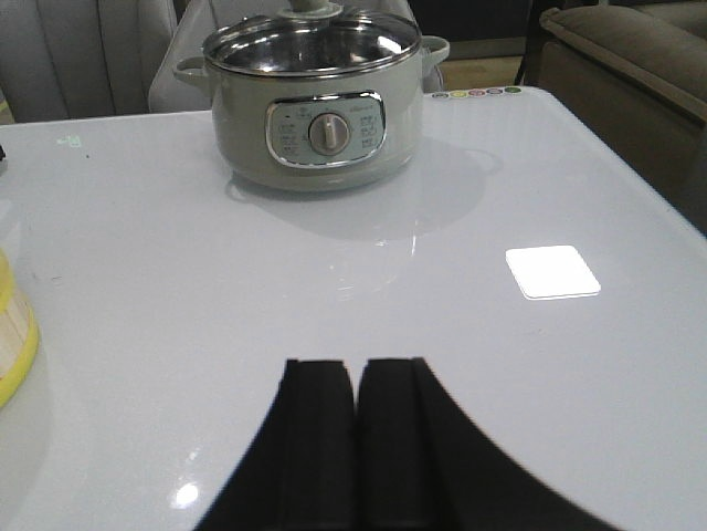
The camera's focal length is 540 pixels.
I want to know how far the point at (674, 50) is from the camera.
119.8 centimeters
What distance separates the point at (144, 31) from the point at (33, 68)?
32.5 centimeters
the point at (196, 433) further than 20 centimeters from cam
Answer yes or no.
yes
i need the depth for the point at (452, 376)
39.3 centimeters
